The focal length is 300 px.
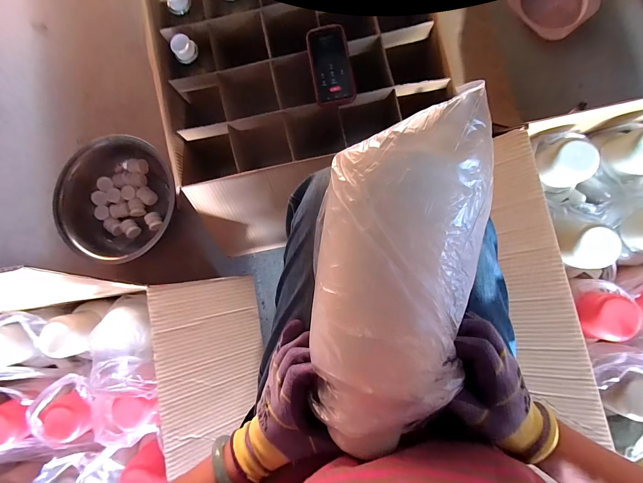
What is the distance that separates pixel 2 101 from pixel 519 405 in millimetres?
1420

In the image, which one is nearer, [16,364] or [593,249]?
[593,249]

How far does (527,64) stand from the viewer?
818 millimetres

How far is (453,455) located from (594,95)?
0.998 meters

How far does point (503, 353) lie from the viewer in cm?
29.4

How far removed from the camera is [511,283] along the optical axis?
541 mm

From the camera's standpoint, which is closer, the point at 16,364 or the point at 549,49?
the point at 16,364

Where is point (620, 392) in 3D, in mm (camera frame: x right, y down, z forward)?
(492, 249, 493)

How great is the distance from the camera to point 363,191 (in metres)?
0.246

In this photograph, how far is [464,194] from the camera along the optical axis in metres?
0.208

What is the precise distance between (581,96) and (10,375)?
1476 mm

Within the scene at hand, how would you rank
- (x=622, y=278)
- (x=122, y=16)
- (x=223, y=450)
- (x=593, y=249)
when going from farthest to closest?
1. (x=122, y=16)
2. (x=622, y=278)
3. (x=593, y=249)
4. (x=223, y=450)

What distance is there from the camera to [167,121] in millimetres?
671

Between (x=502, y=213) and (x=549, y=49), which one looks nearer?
(x=502, y=213)

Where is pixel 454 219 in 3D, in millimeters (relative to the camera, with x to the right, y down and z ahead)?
(96, -15, 216)

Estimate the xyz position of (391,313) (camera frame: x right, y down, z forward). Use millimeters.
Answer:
(57, 59, 244)

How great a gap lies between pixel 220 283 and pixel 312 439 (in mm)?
377

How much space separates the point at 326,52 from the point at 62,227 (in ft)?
2.683

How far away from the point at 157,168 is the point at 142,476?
2.383 ft

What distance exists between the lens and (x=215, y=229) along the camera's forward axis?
0.724m

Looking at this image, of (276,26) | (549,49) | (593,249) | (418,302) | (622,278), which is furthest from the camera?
(549,49)

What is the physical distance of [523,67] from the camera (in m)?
0.824

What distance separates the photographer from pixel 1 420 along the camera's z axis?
1.914 feet
